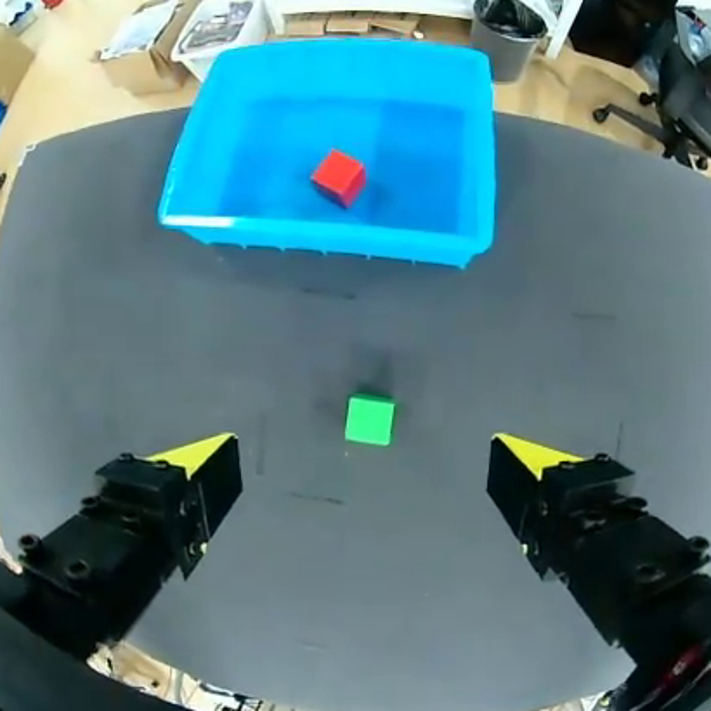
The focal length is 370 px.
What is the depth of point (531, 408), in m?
0.26
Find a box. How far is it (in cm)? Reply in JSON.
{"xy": [486, 150], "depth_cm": 20.9}
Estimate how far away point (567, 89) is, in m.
1.07
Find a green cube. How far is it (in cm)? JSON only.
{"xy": [370, 417], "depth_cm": 23.5}
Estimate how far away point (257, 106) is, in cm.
29.6
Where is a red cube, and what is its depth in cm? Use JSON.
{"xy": [340, 174], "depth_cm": 25.3}
